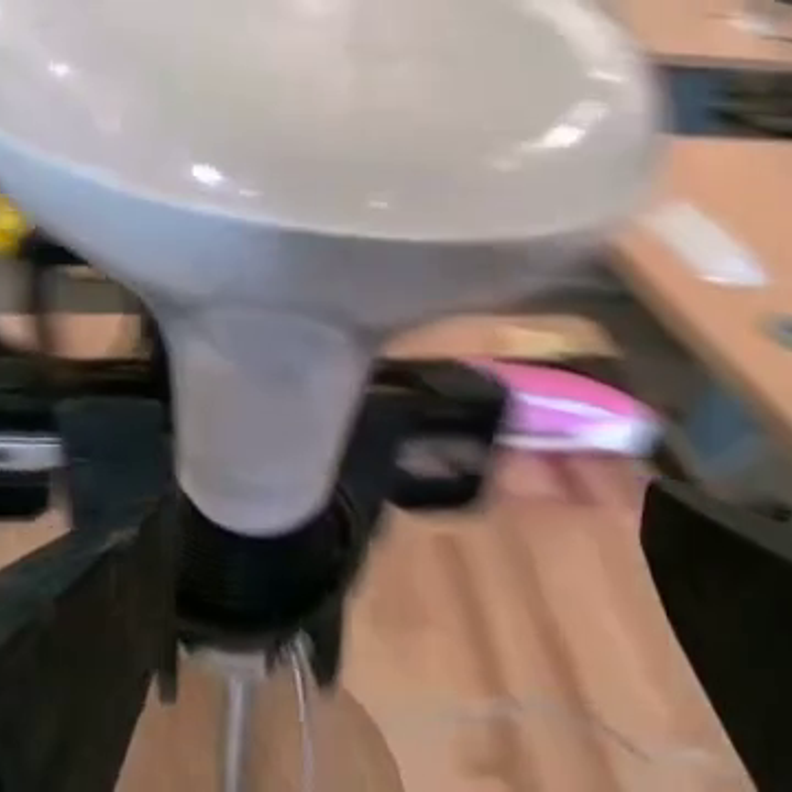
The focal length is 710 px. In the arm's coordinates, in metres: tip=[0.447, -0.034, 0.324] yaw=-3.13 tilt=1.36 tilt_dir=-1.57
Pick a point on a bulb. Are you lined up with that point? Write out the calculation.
Bulb: at (287, 133)
Where the gripper would land, going straight down: below the picture
Gap right in the picture: about -0.022 m
Gap up in the picture: about 0.018 m
Picture right, in the arm's axes = (cos(yaw), sin(yaw)) = (cos(-3.13), sin(-3.13)) = (-1.000, -0.012)
Picture up, in the arm's axes = (-sin(yaw), cos(yaw)) = (0.012, -1.000)
Move = gap right * picture right + gap up * picture up = -0.022 * (-1.000, -0.012) + 0.018 * (0.012, -1.000) = (0.022, -0.018) m
Goal = tip + move = (0.447, -0.034) + (0.022, -0.018) = (0.469, -0.052) m
Length of the move = sqrt(0.022^2 + (-0.018)^2) = 0.028 m
Lined up (within 0.02 m)? 0.028 >= 0.02, so no
